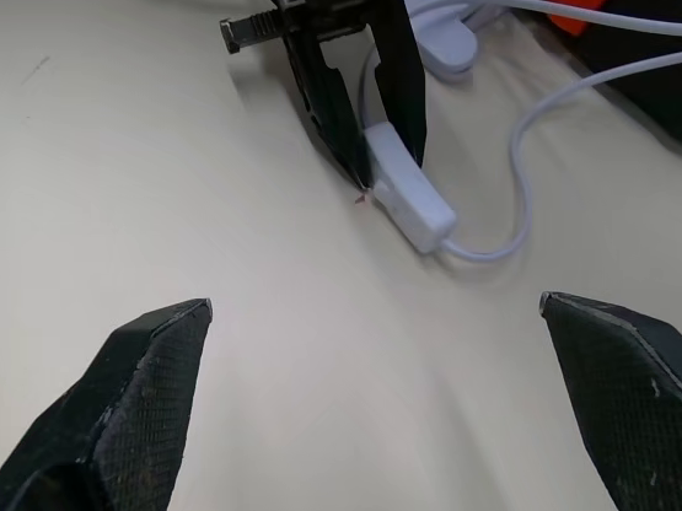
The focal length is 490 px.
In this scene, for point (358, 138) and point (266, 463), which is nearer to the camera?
point (266, 463)

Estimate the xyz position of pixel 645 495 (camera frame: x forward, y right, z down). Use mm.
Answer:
(69, 44, 35)

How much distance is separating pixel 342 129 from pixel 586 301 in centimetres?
14.0

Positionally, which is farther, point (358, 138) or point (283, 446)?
point (358, 138)

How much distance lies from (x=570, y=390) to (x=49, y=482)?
0.284 ft

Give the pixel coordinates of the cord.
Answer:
(516, 156)

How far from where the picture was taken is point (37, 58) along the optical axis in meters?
0.212

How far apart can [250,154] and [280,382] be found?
0.340 ft

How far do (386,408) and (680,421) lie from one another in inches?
4.97

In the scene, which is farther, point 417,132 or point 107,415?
point 417,132

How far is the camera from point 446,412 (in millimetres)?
186

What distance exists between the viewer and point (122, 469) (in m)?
0.061

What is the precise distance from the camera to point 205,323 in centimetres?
10.1

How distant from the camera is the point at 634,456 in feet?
0.236

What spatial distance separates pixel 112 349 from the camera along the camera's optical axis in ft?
0.236

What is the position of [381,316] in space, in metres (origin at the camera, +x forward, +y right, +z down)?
(0.199, 0.017, 0.025)

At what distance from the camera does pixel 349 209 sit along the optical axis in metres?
0.219

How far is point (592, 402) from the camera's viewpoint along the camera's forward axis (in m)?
0.084
